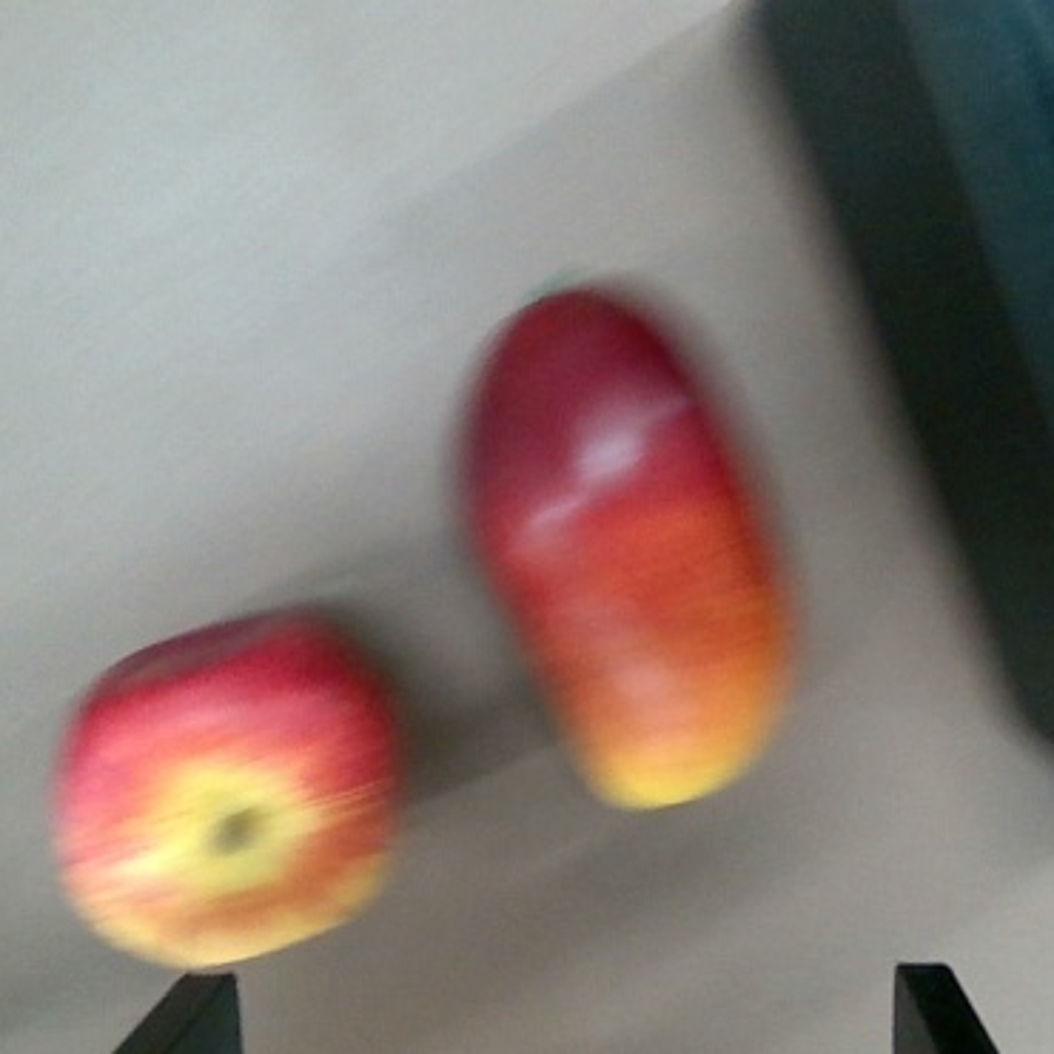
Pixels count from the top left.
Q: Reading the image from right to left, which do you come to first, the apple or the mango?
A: the mango
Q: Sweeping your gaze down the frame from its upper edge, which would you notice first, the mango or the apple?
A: the mango
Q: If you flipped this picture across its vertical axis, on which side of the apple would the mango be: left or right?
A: left
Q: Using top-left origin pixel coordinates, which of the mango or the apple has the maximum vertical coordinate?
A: the apple
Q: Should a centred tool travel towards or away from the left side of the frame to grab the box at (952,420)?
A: away from
